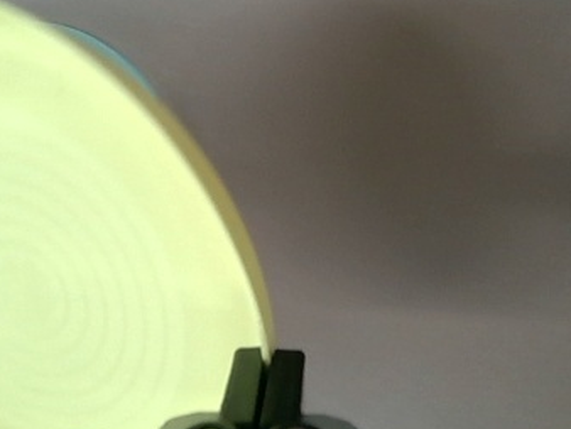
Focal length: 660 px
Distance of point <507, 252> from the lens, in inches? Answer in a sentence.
That's 15.1 in.
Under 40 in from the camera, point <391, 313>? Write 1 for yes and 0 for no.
1
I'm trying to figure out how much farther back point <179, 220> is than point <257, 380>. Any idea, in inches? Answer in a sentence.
Point <179, 220> is 1.5 in farther back.
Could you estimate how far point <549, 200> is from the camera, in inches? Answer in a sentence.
I'd estimate 14.1 in.
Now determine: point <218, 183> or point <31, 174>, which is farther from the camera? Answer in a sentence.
Point <31, 174>, it's more distant.
